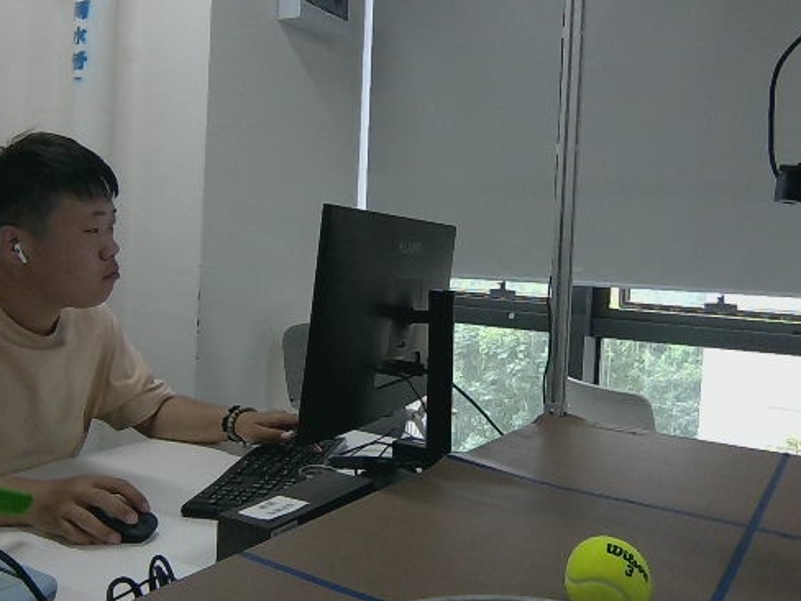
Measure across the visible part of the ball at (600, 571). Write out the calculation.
Actual span ≈ 6.8 cm
Opposite edges: (567, 562), (652, 586)
Span in pixels = √((652 - 567)² + (586 - 562)²) = 88 px
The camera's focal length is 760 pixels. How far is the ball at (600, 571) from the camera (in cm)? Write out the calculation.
Distance from the camera = focal length · actual span / span in pixels = 760 · 6.8 / 88 = 58.7 cm
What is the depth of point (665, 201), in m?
2.522
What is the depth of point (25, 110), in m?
2.437
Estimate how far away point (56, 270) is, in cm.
111.0
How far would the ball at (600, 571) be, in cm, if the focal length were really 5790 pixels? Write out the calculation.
Distance from the camera = focal length · actual span / span in pixels = 5790 · 6.8 / 88 = 447.4 cm
